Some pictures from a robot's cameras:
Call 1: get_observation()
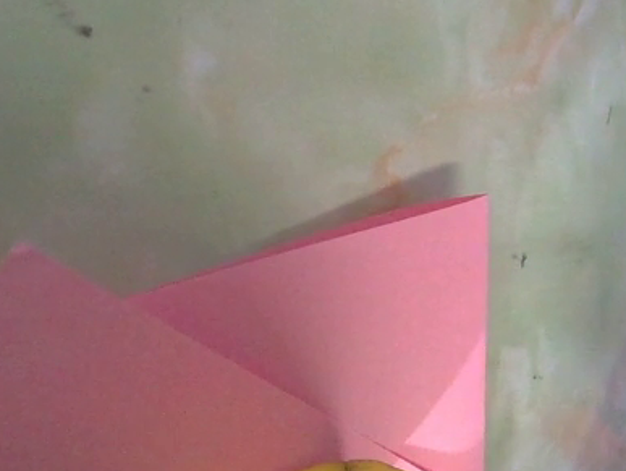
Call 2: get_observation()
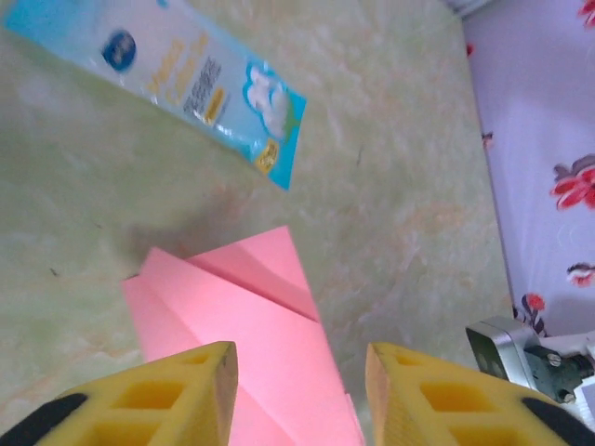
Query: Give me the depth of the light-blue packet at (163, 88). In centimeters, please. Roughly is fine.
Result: 21 centimetres
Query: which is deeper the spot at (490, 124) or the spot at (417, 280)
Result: the spot at (490, 124)
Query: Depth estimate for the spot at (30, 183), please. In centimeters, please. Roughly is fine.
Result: 17 centimetres
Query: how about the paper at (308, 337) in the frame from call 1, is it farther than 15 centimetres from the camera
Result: no
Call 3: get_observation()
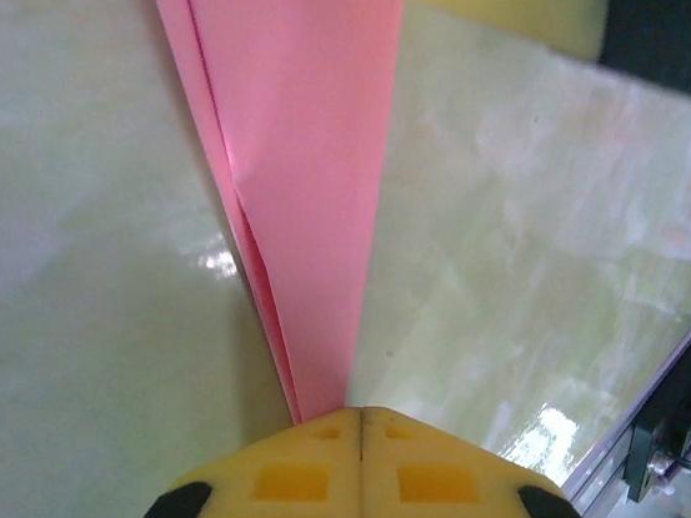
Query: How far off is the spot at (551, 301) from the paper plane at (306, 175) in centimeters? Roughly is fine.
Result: 10 centimetres
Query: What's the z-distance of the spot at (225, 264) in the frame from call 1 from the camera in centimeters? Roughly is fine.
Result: 8 centimetres
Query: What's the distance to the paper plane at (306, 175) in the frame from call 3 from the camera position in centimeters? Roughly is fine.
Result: 7 centimetres
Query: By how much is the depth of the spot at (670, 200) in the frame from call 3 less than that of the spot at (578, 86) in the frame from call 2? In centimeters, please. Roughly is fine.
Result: 37 centimetres
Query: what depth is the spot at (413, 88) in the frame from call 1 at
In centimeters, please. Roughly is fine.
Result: 10 centimetres
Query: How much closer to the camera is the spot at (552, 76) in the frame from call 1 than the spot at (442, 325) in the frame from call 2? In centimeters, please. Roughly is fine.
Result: 30 centimetres
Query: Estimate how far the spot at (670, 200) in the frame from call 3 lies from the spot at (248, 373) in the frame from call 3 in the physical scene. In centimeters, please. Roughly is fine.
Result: 19 centimetres
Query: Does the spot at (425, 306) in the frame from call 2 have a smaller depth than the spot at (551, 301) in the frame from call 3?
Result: no
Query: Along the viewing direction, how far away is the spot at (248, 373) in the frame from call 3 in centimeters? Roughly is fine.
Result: 8 centimetres
